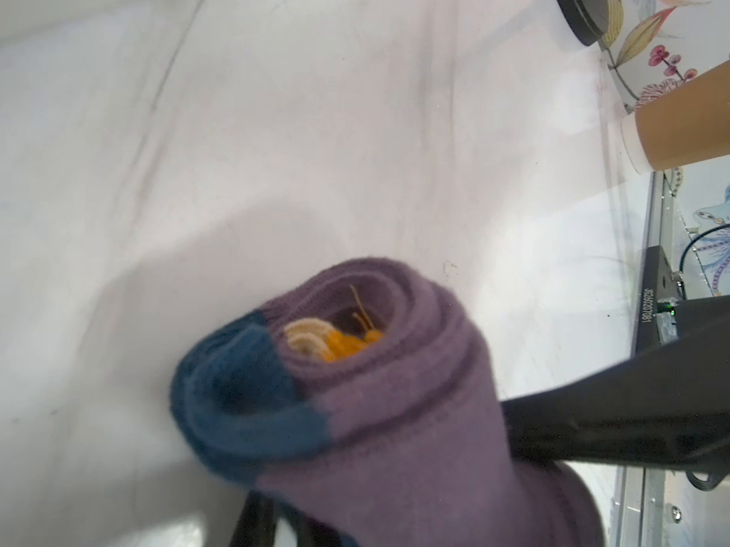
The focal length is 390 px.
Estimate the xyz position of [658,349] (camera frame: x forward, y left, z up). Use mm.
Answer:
(89, -55, -14)

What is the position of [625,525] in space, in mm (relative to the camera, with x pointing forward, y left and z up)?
(265, -148, -139)

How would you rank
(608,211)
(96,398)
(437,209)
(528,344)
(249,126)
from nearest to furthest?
(96,398)
(249,126)
(437,209)
(528,344)
(608,211)

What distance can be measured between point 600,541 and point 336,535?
0.213 feet

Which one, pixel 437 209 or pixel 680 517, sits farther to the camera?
pixel 680 517

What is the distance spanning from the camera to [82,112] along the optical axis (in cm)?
7.8

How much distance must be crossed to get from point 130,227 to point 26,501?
5.5cm

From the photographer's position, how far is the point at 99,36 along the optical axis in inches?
3.32

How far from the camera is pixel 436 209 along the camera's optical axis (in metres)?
0.183

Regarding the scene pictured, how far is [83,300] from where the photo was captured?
7.2cm

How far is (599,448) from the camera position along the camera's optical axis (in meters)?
0.091

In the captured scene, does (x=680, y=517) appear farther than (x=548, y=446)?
Yes

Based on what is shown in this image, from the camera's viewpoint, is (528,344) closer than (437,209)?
No

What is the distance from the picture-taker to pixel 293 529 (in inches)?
3.93

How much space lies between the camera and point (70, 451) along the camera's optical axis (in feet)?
0.217

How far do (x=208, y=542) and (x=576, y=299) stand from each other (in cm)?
26.7

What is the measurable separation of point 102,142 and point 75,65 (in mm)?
18

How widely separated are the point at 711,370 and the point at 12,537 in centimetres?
12.8

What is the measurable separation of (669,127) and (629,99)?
0.155m

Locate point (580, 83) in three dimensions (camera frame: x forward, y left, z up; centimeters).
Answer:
(41.6, -19.3, 16.5)

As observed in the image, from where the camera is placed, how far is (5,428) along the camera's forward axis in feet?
0.194

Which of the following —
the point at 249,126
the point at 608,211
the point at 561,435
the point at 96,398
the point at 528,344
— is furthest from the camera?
the point at 608,211

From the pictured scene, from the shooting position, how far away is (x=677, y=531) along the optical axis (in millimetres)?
326
